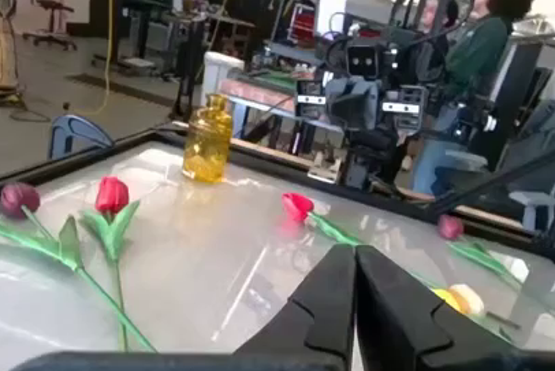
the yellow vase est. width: 6.1cm
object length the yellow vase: 12.8cm
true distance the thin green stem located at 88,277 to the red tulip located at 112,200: 12.9cm
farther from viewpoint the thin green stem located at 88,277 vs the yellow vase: The yellow vase
